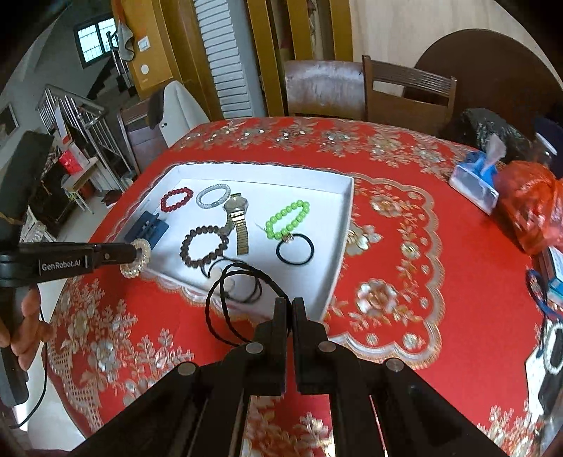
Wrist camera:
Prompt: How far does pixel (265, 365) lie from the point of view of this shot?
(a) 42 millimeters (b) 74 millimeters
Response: (b) 74 millimeters

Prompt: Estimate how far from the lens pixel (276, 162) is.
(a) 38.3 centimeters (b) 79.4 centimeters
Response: (a) 38.3 centimeters

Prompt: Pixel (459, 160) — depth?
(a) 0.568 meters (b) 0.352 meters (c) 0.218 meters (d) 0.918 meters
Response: (b) 0.352 meters

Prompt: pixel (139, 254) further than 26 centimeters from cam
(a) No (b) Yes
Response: (a) No

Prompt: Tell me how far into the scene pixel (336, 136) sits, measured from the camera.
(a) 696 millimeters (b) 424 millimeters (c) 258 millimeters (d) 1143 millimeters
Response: (b) 424 millimeters

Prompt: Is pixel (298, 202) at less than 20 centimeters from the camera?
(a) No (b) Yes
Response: (a) No

